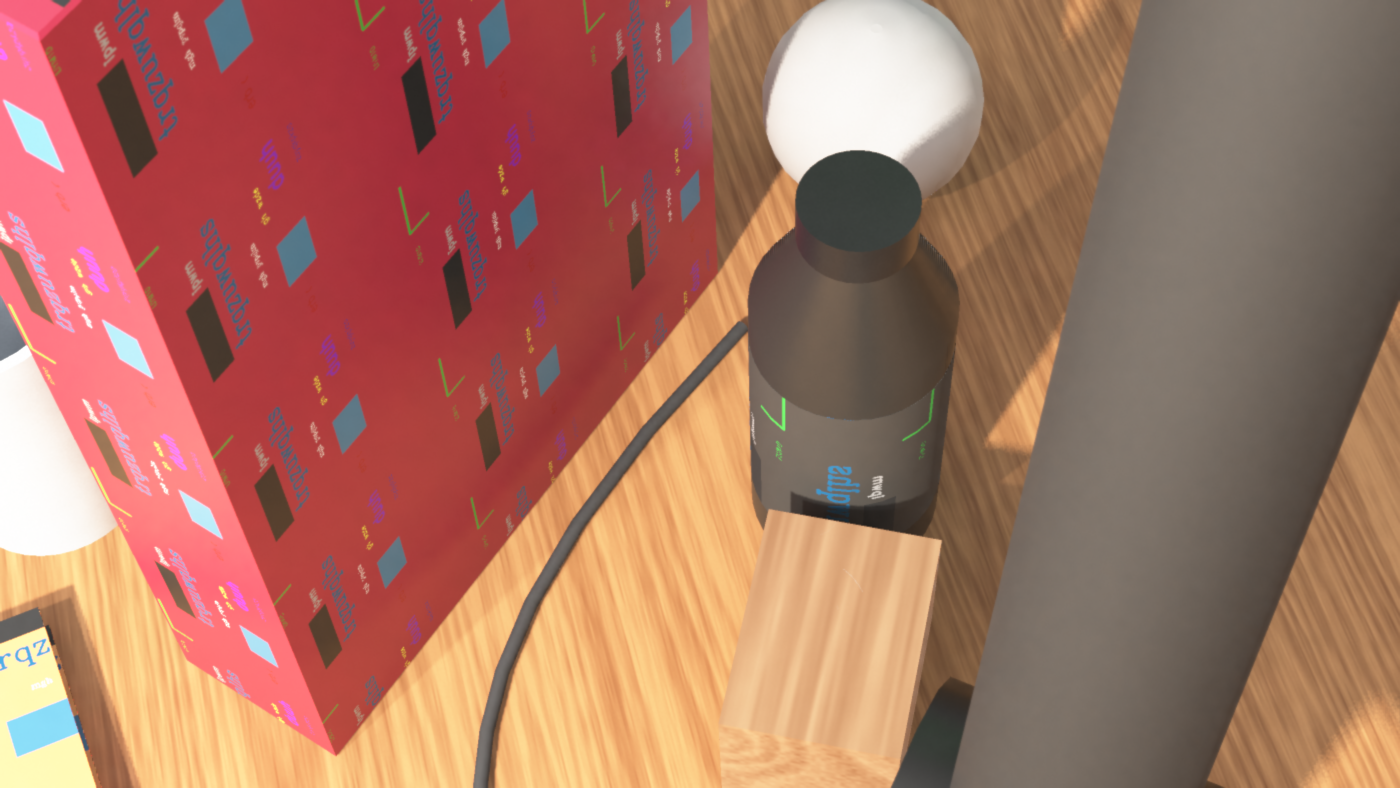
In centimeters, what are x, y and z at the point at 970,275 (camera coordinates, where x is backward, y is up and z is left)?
(-70.4, 3.6, -8.2)

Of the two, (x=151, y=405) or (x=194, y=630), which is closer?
(x=151, y=405)

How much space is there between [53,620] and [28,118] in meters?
0.280

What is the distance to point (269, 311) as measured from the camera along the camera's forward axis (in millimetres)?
481

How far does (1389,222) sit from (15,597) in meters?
0.465

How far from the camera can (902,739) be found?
0.575 m

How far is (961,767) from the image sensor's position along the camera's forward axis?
42.8 cm

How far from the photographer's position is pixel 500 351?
1.945ft

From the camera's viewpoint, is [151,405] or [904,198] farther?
[904,198]

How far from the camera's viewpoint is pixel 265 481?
515 millimetres

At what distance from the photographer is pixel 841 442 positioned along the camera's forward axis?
0.591 metres

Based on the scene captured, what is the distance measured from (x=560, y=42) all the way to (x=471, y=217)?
46 mm

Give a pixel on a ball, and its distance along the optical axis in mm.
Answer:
(874, 89), 665 mm

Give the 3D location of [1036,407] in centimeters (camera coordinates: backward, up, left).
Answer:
(-67.9, -0.4, -9.9)

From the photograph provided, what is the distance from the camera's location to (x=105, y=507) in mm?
654

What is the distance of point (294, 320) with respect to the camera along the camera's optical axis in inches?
19.36

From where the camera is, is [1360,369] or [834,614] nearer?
[1360,369]

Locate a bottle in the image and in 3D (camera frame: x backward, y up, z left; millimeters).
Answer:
[851,352], at (-564, 10, -37)

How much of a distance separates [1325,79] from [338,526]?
0.335 m
